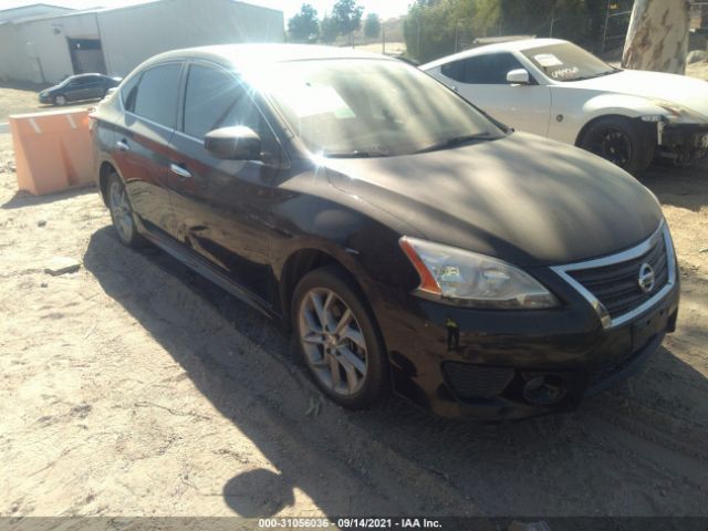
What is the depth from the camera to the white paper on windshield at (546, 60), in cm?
691.0
